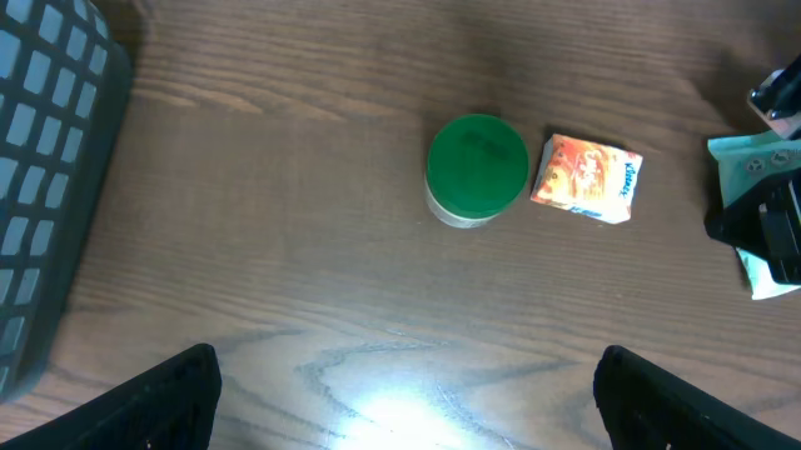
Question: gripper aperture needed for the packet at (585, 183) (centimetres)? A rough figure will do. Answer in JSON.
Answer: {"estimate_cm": 7}

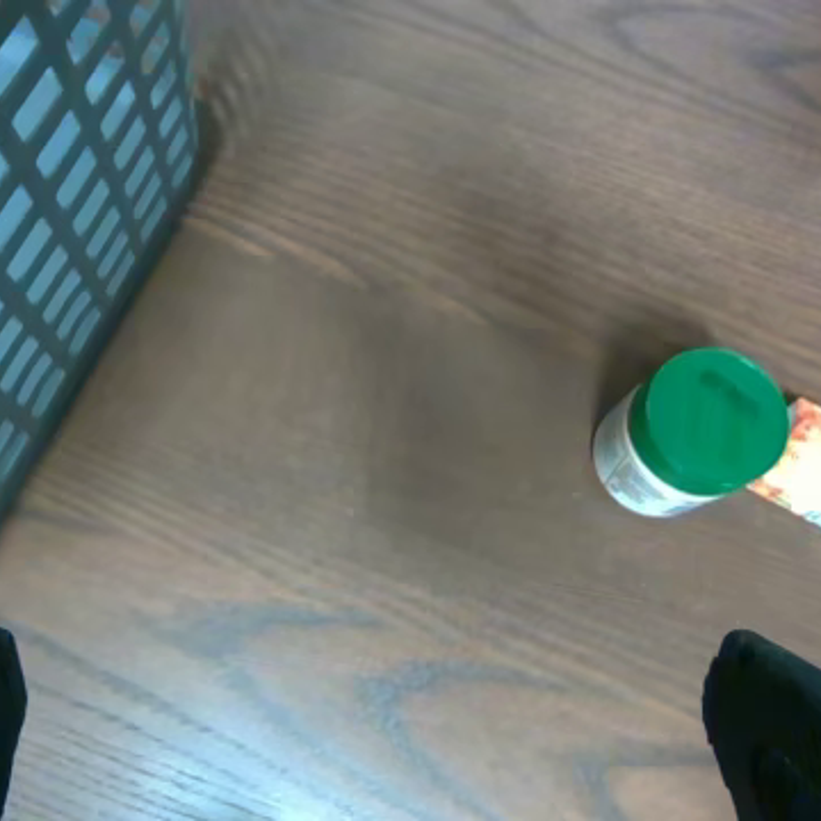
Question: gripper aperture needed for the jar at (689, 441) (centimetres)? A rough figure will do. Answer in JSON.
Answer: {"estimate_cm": 6}

